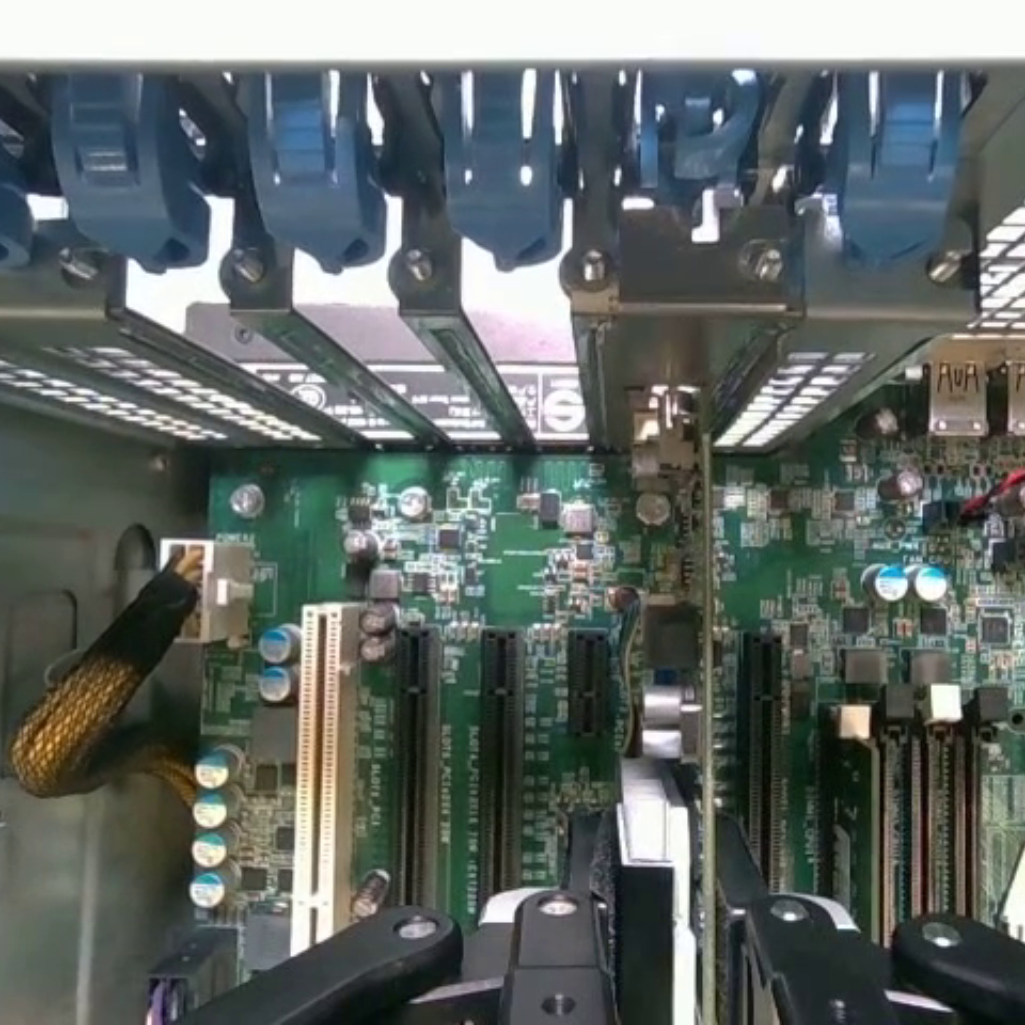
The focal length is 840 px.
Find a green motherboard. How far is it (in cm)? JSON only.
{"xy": [526, 534], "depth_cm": 20.8}
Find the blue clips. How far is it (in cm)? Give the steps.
Pixel: (505, 148)
Edge pixels: (447, 172), (558, 168)
Size in the image = √((558 − 447)² + (172 − 168)²) = 111 px
Real size ≈ 1.2 cm
Distance from the camera = focal length × real size ÷ size in the image = 840 × 1.2 ÷ 111 = 9.1 cm
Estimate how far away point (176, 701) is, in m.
0.201
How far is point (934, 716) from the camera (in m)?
0.184
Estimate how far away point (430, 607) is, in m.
0.207
